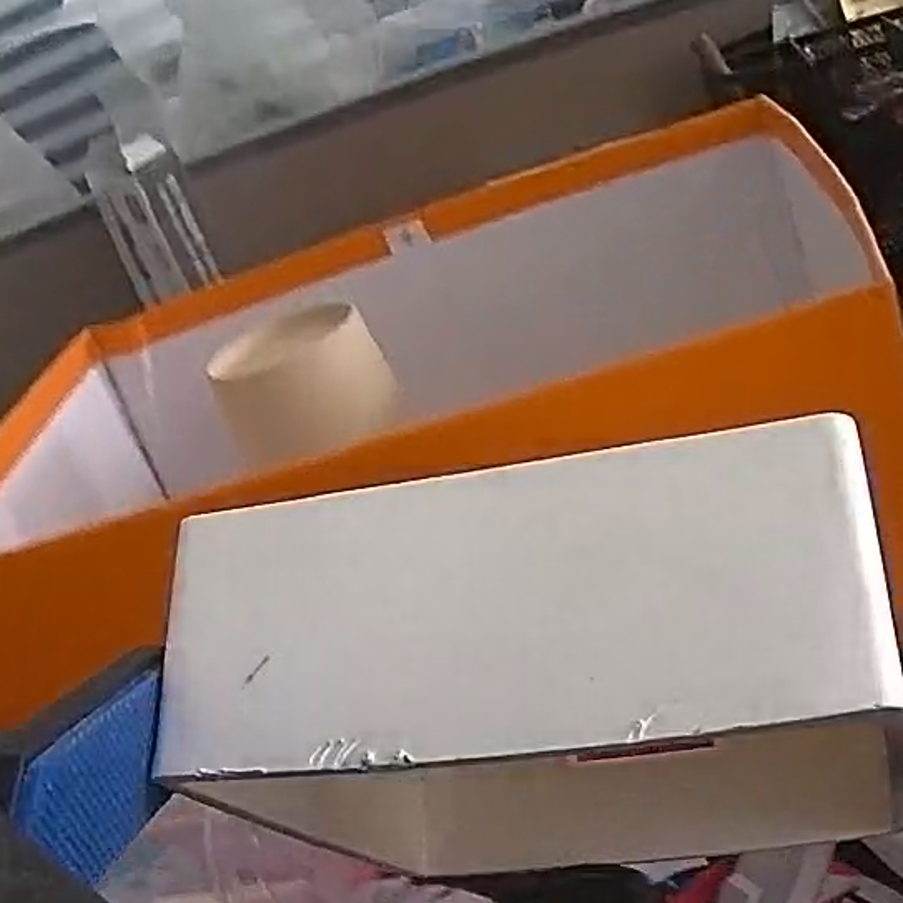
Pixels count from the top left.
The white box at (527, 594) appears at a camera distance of 0.120 meters.
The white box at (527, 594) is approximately 0.041 meters in width.
